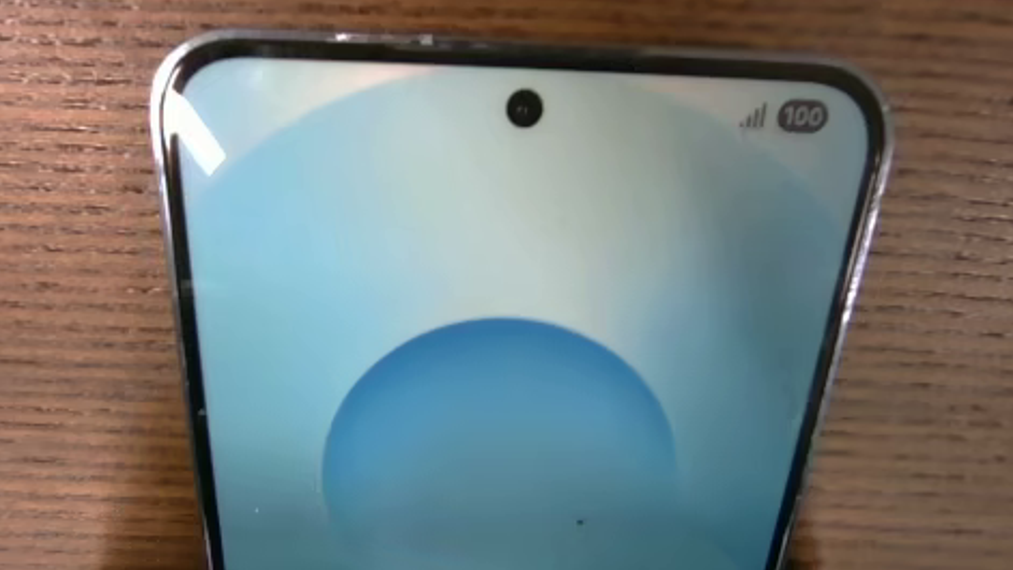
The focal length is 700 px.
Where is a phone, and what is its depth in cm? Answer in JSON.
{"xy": [519, 244], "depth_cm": 7.4}
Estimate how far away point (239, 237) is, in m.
0.074
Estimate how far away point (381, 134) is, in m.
0.070
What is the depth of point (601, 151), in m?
0.071
